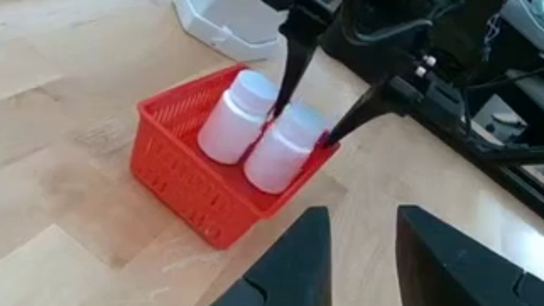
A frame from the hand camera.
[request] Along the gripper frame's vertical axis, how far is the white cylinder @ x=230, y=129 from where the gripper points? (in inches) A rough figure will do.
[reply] Go 4 inches down.
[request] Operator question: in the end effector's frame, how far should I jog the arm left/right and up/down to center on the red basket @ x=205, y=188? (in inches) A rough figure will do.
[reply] Shift 3 inches to the left and 4 inches down.
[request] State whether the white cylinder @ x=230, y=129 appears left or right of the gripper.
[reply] Left!
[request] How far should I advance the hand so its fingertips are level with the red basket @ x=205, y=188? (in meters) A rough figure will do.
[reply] About 0.22 meters along the axis.
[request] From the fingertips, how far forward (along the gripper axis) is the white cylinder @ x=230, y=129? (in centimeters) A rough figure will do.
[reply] Still 30 centimeters.
